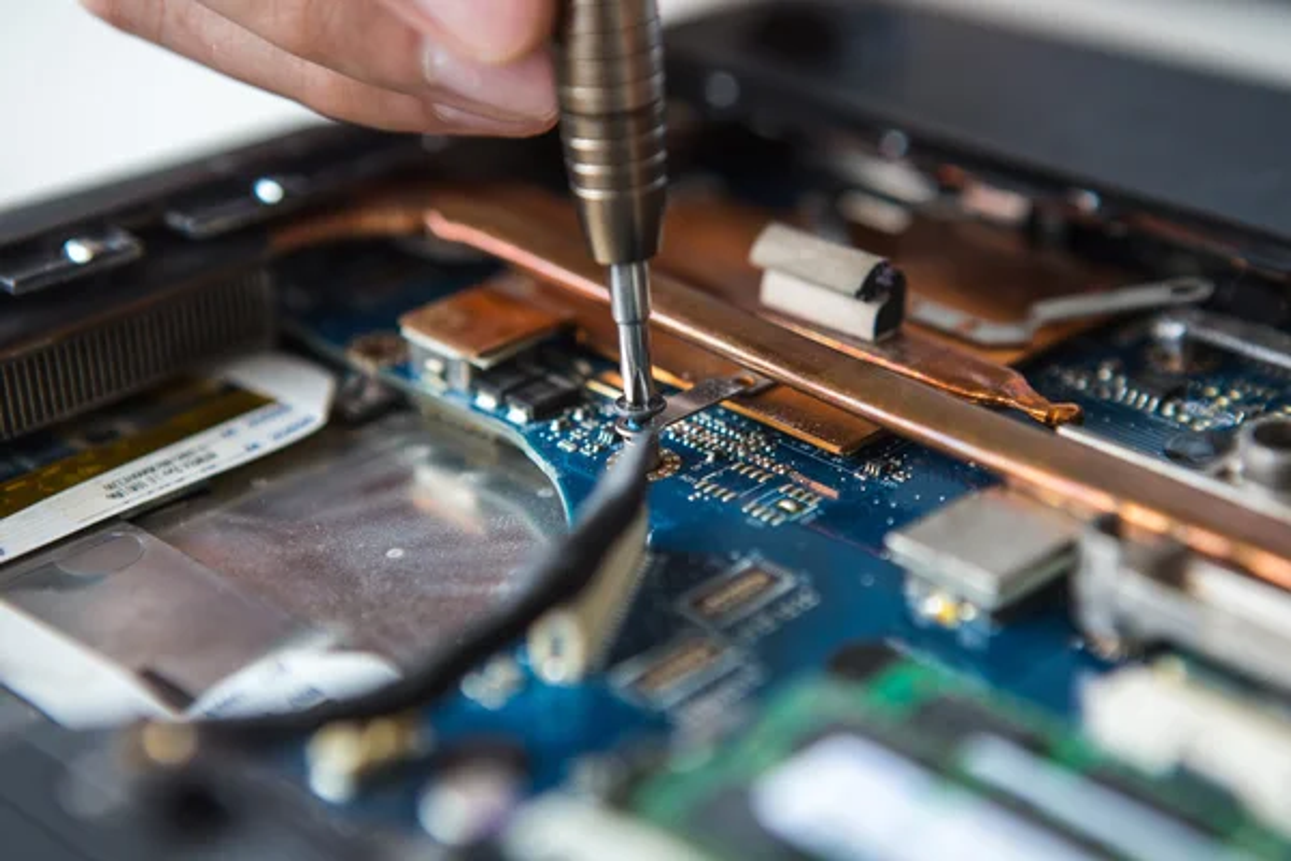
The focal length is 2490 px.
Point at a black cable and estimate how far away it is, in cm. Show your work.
Location: (483, 633)
Endpoints: (211, 741), (646, 487)
Size in the image = sqrt((646 - 211)^2 + (741 - 487)^2) = 504 px
Real size: about 5.2 cm
Depth = focal length * real size / size in the image = 2490 * 5.2 / 504 = 25.7 cm
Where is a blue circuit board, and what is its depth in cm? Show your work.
Location: (719, 543)
Endpoints: (293, 330), (1074, 685)
Size in the image = sqrt((1074 - 293)^2 + (685 - 330)^2) = 858 px
Real size: about 9.8 cm
Depth = focal length * real size / size in the image = 2490 * 9.8 / 858 = 28.4 cm
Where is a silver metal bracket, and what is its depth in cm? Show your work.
Location: (1057, 311)
Endpoints: (911, 319), (1214, 287)
Size in the image = sqrt((1214 - 911)^2 + (319 - 287)^2) = 305 px
Real size: about 4.0 cm
Depth = focal length * real size / size in the image = 2490 * 4.0 / 305 = 32.7 cm
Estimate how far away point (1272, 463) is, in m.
0.273
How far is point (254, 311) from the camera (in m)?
0.346
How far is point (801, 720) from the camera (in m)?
0.254
